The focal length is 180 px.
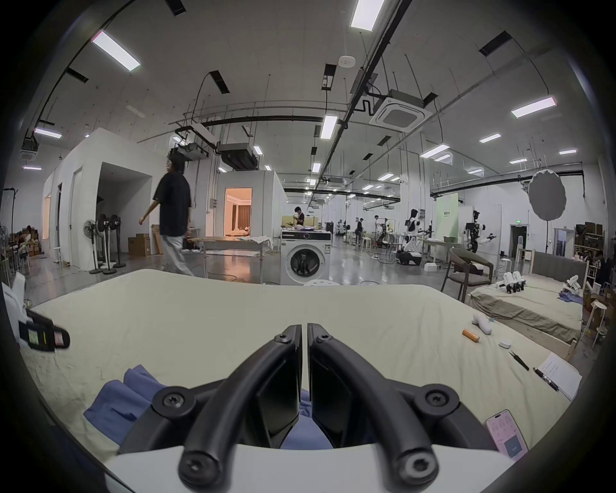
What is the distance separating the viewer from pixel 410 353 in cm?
40.5

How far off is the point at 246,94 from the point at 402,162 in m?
6.572

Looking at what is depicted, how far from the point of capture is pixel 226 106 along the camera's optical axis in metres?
4.798

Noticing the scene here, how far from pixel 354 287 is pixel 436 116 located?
5.537 meters

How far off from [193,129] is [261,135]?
14.527 ft

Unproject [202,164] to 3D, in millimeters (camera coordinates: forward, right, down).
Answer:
(5770, -4028, -3153)

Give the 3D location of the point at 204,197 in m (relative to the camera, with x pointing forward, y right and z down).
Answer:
(5.957, -3.875, -1.834)

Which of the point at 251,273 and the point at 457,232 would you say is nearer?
the point at 251,273

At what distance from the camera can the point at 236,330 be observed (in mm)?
522

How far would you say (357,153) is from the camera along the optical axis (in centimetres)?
853.6

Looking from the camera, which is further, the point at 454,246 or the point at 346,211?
the point at 346,211

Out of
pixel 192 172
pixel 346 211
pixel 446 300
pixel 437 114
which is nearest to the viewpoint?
pixel 446 300

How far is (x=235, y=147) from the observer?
16.692 feet

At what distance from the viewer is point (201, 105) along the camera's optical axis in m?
4.500

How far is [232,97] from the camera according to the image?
4.435 metres

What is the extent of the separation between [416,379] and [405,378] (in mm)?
30

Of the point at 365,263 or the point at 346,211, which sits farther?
the point at 346,211

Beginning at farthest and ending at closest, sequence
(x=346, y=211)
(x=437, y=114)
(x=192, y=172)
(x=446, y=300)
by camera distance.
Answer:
(x=346, y=211) > (x=192, y=172) > (x=437, y=114) > (x=446, y=300)

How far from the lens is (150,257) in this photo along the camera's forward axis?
148.60 inches

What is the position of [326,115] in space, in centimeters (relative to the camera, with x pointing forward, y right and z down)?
(342.7, 41.8, -297.8)

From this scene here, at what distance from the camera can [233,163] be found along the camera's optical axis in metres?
5.873

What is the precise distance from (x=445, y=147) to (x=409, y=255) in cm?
333.9

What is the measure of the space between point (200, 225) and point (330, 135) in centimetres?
538.7
